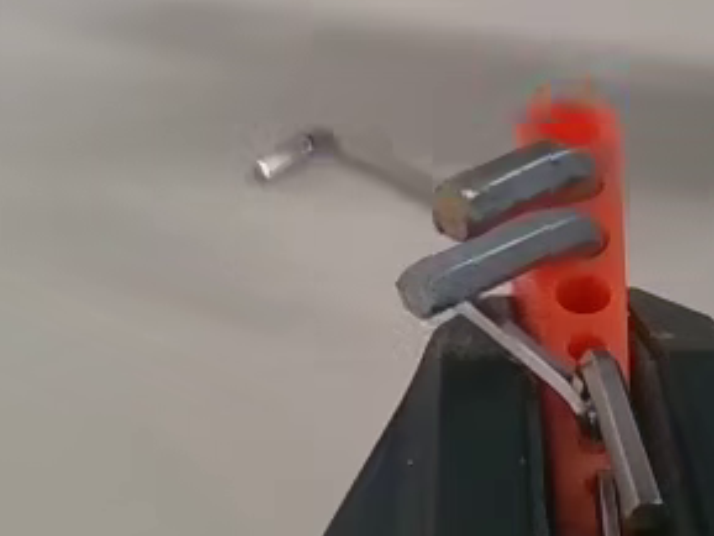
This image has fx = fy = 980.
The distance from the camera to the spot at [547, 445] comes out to 75 millimeters.
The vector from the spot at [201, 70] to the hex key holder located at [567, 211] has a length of 232 millimeters.
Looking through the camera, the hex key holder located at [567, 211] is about 83 millimeters away.
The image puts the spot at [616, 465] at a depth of 68 millimeters.
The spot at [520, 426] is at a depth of 70 millimeters.
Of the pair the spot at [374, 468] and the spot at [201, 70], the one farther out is the spot at [201, 70].
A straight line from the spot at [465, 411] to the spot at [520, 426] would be 4 millimeters long.
